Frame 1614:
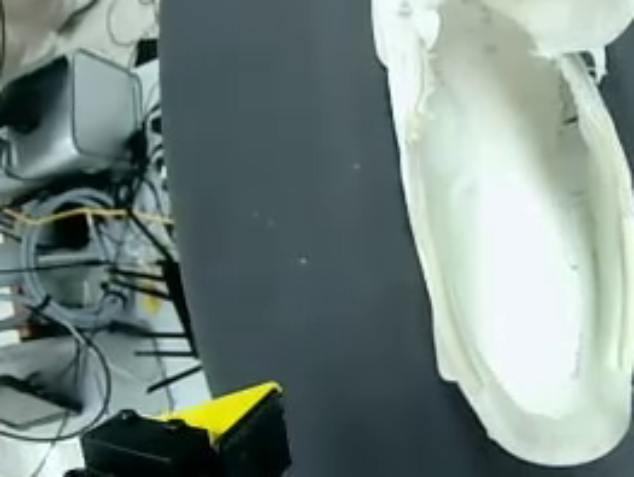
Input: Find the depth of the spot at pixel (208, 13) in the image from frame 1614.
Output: Somewhere near 30 cm.
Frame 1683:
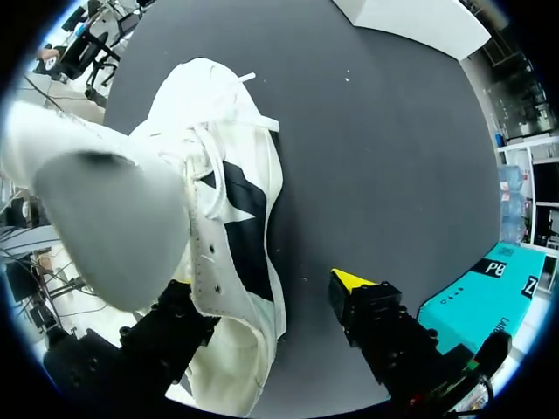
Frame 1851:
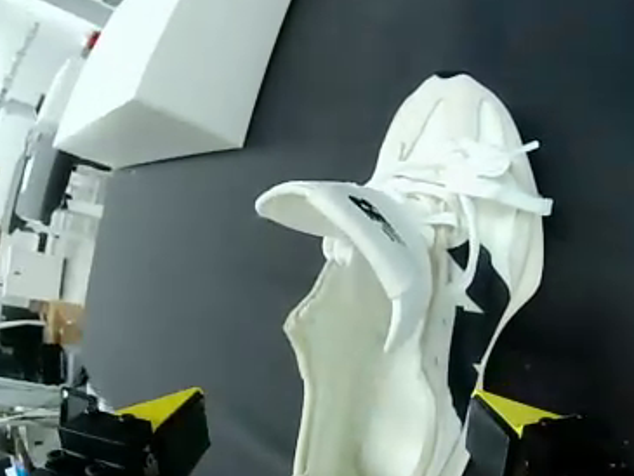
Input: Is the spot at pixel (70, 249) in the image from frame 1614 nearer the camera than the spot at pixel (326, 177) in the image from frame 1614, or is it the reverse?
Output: The spot at pixel (326, 177) in the image from frame 1614.
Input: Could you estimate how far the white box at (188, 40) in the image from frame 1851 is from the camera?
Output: Roughly 31 cm from the viewpoint.
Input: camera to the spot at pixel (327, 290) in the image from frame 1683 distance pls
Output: It's 17 cm away.
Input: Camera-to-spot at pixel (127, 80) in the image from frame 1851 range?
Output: 30 cm or so.
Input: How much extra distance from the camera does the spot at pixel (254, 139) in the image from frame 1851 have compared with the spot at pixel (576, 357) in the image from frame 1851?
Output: That's about 21 cm.
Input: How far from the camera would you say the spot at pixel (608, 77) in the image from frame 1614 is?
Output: It's 22 cm away.
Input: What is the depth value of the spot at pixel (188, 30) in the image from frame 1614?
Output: Approximately 30 cm.
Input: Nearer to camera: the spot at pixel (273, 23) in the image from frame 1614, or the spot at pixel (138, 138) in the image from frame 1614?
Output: The spot at pixel (273, 23) in the image from frame 1614, I think.
